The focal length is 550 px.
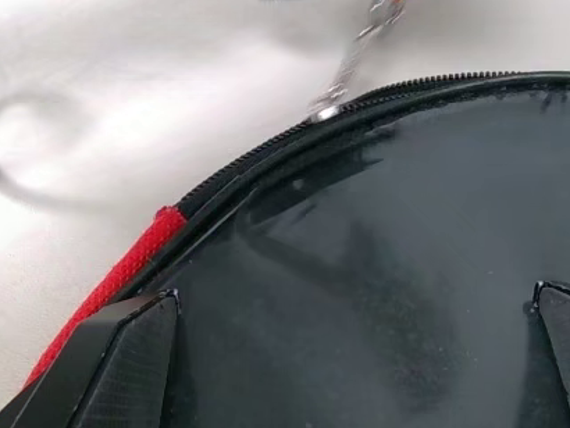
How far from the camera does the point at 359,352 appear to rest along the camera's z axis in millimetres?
96

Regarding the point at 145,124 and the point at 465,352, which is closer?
the point at 465,352

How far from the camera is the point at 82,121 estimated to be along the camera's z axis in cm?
15.4

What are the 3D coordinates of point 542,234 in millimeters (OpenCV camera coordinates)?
(51, 4, 107)

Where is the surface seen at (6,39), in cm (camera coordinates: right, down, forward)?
(-8.6, -5.4, 17.5)

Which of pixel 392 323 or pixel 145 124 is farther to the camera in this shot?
pixel 145 124

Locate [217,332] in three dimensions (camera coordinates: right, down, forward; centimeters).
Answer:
(-1.2, 2.2, 9.8)

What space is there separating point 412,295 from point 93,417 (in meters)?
0.060

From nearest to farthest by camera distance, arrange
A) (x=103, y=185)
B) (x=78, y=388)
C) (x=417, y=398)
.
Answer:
(x=78, y=388)
(x=417, y=398)
(x=103, y=185)

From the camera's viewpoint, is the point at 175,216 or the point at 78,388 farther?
the point at 175,216

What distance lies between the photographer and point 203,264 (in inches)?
4.03

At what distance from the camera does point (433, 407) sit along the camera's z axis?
0.300 feet

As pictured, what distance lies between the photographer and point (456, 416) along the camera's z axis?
9.1 cm

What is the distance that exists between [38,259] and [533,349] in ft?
0.355

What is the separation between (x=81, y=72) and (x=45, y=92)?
12 millimetres

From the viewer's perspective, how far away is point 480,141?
11.7 centimetres

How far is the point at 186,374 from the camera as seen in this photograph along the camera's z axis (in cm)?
9.6

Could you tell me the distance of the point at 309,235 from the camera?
0.348 feet

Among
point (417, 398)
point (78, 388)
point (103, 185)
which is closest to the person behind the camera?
point (78, 388)

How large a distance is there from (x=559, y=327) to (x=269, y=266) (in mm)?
52

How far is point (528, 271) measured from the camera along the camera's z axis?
0.340ft

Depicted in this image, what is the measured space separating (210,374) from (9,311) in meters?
0.054

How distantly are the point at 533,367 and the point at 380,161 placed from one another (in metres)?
0.049
